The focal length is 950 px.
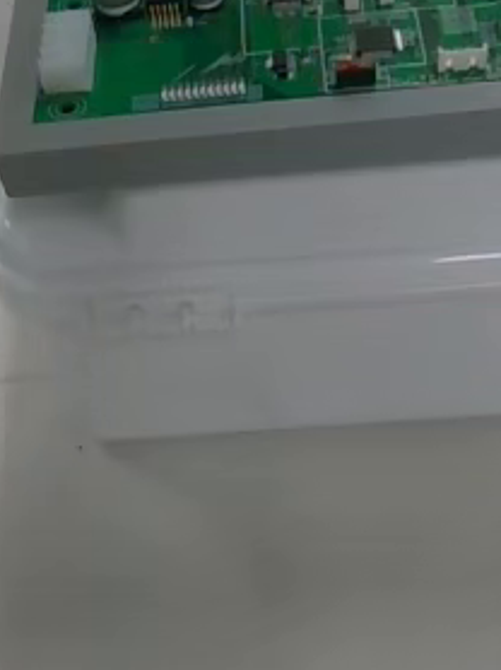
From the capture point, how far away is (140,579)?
13.44 inches

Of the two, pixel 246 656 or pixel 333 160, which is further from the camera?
pixel 246 656

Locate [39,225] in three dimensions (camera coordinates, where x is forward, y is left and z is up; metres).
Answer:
(0.284, 0.061, 0.031)

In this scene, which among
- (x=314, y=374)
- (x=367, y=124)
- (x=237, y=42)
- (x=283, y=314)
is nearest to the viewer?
(x=367, y=124)

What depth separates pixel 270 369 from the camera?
1.096 ft

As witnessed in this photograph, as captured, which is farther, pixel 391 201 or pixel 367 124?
pixel 391 201

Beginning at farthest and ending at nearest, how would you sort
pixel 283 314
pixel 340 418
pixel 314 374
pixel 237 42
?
pixel 340 418 → pixel 314 374 → pixel 283 314 → pixel 237 42

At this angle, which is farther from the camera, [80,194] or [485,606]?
[485,606]

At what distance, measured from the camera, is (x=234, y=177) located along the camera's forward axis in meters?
0.260

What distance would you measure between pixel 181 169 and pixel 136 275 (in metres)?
0.044

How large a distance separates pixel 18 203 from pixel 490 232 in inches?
5.37

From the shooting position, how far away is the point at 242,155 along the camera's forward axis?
0.832 feet

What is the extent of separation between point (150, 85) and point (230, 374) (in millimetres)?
109

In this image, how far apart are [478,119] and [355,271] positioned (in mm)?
61

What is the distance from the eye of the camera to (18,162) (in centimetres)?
25.3

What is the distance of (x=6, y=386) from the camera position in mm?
403

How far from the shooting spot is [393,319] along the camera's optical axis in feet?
1.019

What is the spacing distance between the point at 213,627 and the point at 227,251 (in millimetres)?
134

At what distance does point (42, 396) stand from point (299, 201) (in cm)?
17.3

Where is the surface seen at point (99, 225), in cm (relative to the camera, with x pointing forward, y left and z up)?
(28.0, 4.3, 3.0)

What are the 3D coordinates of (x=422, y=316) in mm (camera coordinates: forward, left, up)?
(310, -55, 5)

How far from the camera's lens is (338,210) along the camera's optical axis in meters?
0.275

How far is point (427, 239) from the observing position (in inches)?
11.13
